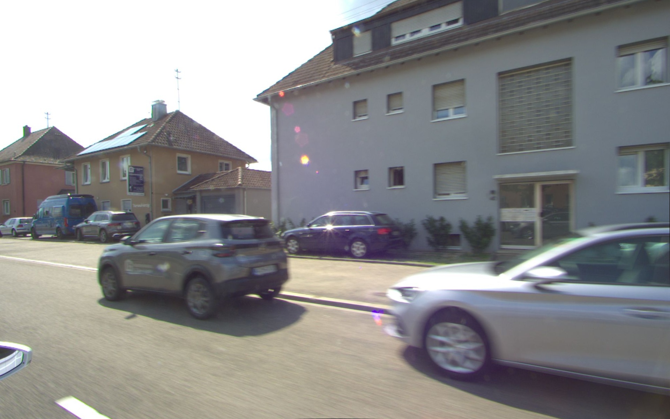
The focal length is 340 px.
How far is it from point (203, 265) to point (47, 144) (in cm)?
4227

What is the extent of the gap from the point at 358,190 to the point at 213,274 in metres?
9.57

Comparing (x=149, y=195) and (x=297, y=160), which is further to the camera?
(x=149, y=195)

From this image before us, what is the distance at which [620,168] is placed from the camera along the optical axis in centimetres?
1000

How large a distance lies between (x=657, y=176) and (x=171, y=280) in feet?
41.0

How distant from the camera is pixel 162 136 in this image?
72.5 ft

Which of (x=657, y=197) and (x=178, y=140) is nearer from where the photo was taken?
(x=657, y=197)

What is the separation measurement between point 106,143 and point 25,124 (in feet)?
83.1

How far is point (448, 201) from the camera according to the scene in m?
12.2

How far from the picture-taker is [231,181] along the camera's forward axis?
19.7 meters

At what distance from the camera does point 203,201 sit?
814 inches

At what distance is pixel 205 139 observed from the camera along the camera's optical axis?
2557 centimetres

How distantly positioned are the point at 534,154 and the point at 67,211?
84.0 feet

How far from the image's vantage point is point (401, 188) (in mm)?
13080

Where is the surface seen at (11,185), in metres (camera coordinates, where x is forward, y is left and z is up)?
(33.46, 31.61, 2.82)

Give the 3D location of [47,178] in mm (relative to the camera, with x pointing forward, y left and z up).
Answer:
(34711, 29120, 3612)

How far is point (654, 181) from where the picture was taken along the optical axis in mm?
9616

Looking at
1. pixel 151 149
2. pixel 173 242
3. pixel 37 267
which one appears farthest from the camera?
pixel 151 149

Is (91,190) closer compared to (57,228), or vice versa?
(57,228)

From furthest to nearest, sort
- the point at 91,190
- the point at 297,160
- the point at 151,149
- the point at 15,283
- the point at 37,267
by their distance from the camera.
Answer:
1. the point at 91,190
2. the point at 151,149
3. the point at 297,160
4. the point at 37,267
5. the point at 15,283

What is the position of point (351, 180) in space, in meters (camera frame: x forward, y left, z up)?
(14.20, -0.69, 1.40)

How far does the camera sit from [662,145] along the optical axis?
371 inches

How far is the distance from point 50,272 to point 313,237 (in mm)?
7640
